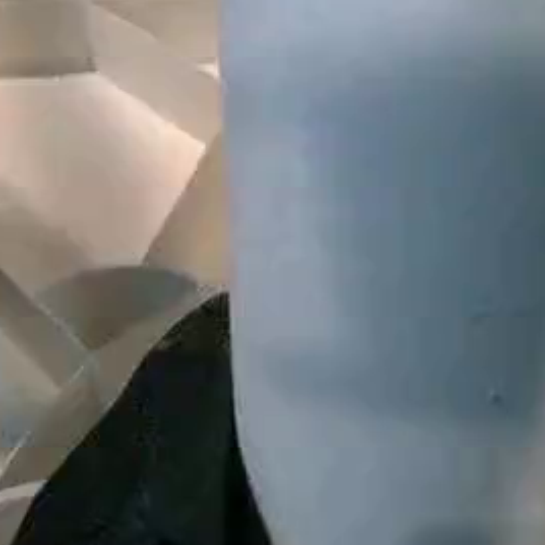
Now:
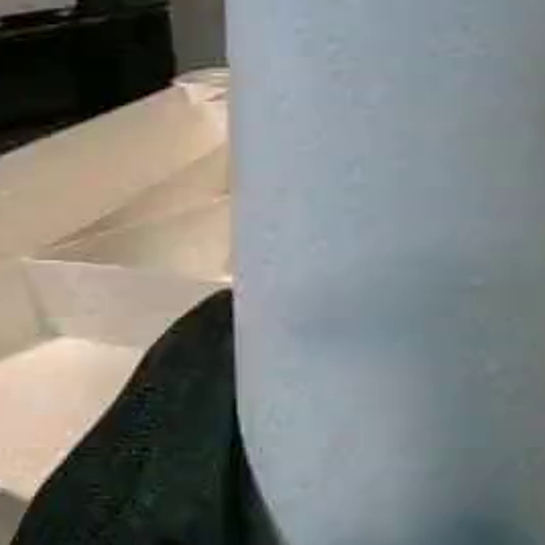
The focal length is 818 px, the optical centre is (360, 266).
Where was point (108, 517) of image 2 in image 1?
on the gripper
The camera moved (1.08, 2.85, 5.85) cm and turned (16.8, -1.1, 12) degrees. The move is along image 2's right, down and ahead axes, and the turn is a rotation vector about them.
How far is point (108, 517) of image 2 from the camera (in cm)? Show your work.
In image 1: it moves with the camera, so can't triangulate
Depth ≈ 6.5 cm
